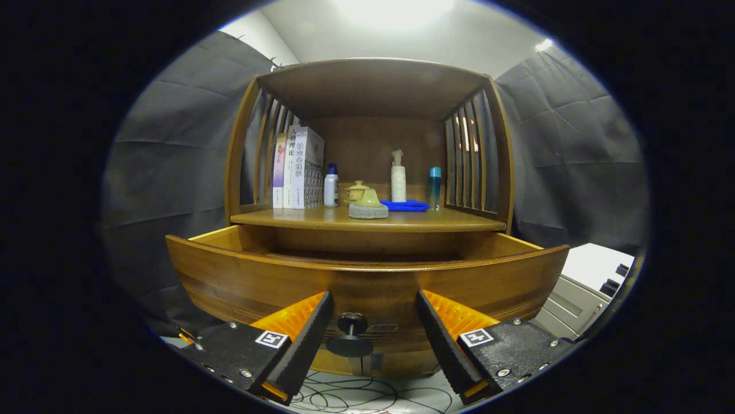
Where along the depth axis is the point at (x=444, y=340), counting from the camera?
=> That's 7.1 cm.
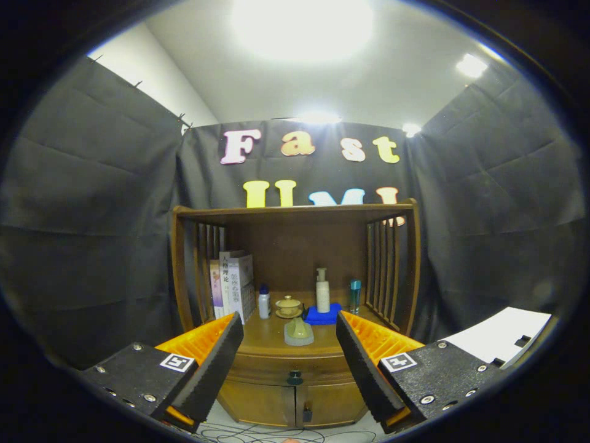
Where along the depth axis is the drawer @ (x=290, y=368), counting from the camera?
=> That's 34.9 cm.
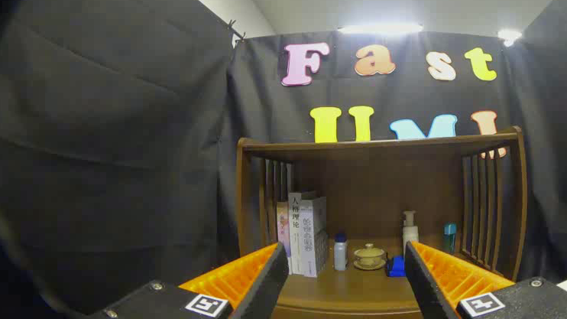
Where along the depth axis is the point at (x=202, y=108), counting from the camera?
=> That's 119.3 cm.
